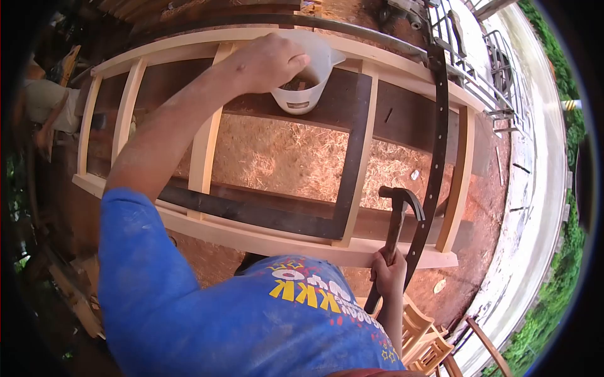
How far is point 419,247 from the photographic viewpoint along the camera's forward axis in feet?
1.292

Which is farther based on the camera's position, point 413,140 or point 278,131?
point 278,131

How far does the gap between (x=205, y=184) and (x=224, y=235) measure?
0.438 ft

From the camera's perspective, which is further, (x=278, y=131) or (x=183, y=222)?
(x=278, y=131)

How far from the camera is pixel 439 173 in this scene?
1.204 ft

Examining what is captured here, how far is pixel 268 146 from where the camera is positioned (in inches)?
51.43

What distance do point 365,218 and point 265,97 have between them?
441 millimetres

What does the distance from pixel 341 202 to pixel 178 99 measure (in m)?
0.370

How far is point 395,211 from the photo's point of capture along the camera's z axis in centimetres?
37.6

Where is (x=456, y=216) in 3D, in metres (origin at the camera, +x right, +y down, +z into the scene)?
(0.474, 0.101, 0.425)

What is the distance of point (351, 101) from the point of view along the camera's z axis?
0.485 meters

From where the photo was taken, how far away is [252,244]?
0.422m

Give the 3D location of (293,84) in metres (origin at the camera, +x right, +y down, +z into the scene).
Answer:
(-0.010, -0.257, 0.458)

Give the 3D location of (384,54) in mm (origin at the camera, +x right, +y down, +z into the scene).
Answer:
(213, -316, 364)

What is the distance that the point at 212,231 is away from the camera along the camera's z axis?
41.9 cm

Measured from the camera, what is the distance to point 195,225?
419mm

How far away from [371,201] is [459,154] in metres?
0.940

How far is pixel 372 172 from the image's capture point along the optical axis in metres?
1.321

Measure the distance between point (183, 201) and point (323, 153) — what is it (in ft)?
3.483

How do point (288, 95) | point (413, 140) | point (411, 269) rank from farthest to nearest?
point (413, 140) > point (411, 269) > point (288, 95)

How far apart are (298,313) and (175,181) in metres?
0.525

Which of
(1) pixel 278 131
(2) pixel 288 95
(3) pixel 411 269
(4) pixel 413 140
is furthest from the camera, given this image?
(1) pixel 278 131

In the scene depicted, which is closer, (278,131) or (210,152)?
(210,152)
